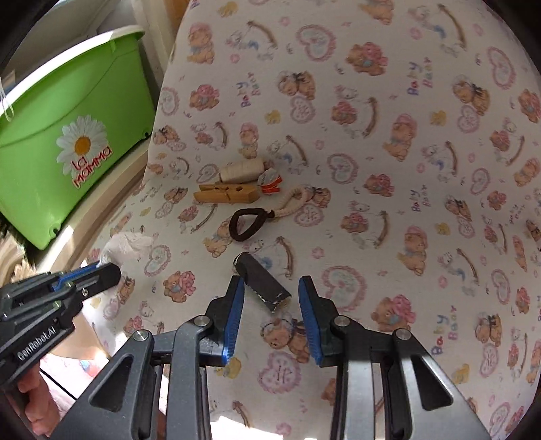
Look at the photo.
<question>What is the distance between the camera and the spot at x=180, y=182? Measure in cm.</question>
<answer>26.2cm</answer>
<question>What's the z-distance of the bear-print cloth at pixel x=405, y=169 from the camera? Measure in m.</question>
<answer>0.173m</answer>
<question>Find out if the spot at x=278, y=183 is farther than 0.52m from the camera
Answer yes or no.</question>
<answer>No</answer>
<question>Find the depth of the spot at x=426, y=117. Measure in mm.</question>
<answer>125mm</answer>
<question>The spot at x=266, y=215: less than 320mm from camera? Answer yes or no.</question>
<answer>Yes</answer>
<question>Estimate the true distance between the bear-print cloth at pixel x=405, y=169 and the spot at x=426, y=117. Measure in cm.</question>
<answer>6.1cm</answer>
